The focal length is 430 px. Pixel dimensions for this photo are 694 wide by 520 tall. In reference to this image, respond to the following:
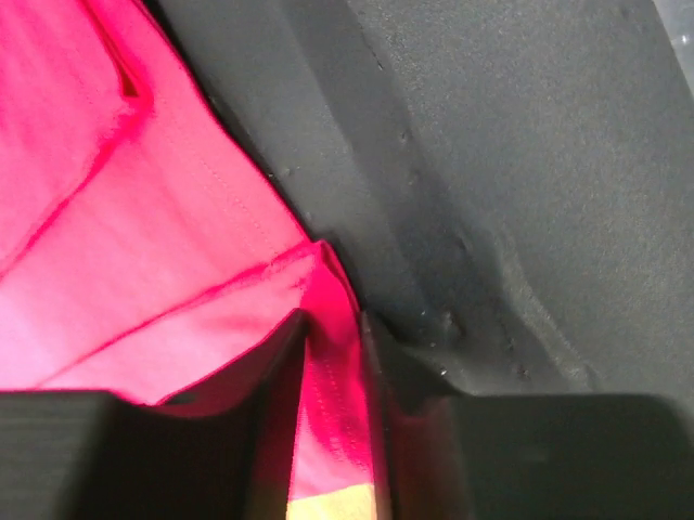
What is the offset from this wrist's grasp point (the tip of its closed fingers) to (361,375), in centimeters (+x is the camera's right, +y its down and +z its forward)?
(1.0, 1.9, -0.4)

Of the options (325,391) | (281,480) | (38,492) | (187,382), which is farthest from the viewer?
(187,382)

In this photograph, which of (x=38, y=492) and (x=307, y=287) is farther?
(x=307, y=287)

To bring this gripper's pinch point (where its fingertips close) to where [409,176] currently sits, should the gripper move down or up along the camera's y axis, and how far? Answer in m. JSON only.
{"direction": "up", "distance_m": 0.045}

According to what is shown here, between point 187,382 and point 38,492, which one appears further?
point 187,382

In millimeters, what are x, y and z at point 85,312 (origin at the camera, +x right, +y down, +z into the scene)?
(-122, 22, 194)

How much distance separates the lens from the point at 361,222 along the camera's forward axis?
0.137 m

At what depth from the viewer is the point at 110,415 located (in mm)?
37

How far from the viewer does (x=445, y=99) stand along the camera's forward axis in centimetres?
11.8

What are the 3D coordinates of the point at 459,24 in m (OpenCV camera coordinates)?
(0.029, -0.063, 0.111)

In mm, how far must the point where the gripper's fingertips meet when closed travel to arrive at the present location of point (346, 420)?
38

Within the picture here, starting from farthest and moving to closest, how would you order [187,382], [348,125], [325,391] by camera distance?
[187,382]
[325,391]
[348,125]

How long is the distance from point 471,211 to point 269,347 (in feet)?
0.224

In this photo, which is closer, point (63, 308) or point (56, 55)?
point (56, 55)

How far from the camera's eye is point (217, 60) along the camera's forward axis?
13.9 cm

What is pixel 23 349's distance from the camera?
0.218 m

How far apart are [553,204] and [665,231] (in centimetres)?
2.7

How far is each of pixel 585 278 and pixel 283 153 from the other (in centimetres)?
9.9

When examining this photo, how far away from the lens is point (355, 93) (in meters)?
0.126

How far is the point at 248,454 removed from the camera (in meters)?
0.069

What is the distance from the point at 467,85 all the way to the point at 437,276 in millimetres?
56

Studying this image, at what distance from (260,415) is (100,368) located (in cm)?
16.1

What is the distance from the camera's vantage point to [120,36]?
14.5 cm

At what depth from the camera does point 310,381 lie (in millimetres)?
150

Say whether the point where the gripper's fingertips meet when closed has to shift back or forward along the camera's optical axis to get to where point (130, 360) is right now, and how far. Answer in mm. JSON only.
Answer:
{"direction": "forward", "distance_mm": 42}

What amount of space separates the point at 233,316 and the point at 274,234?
0.130 ft

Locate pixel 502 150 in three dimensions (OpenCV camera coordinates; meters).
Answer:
(0.042, -0.032, 0.116)
